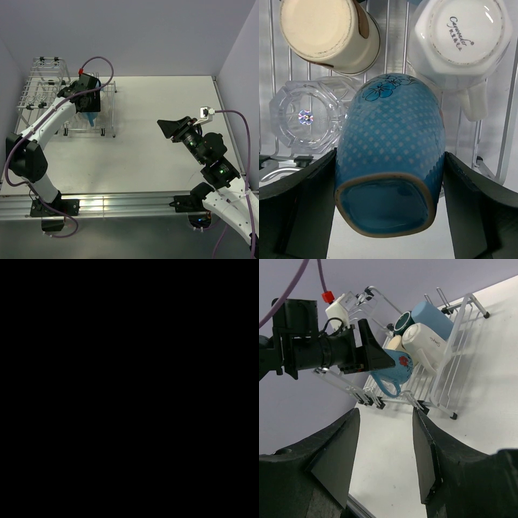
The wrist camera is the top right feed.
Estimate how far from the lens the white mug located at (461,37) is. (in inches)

About 5 in

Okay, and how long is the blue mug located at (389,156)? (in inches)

About 4 in

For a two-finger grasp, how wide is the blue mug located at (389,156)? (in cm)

About 6 cm

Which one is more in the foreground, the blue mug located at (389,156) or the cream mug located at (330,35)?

The blue mug

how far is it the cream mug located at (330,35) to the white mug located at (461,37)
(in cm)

About 10 cm

